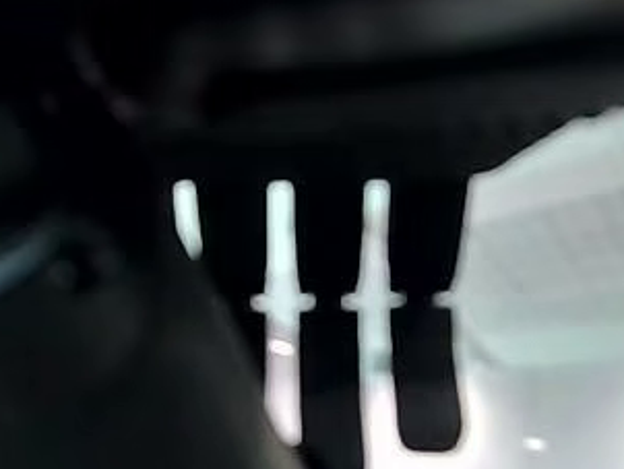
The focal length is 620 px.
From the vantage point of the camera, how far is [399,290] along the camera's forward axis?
0.130 meters

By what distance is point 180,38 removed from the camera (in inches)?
2.23

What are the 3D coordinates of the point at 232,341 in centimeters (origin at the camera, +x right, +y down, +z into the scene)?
(-0.9, 1.2, 6.8)

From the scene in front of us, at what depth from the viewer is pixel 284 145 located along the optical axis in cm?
6.9

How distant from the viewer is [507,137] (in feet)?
0.228

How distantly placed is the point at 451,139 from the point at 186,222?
0.171ft

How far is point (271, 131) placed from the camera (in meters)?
0.065

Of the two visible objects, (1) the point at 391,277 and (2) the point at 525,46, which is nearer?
(2) the point at 525,46

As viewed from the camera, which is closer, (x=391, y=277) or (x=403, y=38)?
(x=403, y=38)

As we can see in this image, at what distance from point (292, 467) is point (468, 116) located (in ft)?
0.143

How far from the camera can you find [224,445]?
62mm

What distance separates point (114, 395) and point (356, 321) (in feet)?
0.240

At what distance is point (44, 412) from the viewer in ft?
0.186

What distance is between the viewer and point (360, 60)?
0.193ft

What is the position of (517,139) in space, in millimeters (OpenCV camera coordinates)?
(23, -10, 70)

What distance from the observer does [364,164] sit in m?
0.073

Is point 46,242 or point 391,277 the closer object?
point 46,242

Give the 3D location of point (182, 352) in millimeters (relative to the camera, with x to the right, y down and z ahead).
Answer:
(-13, 12, 60)
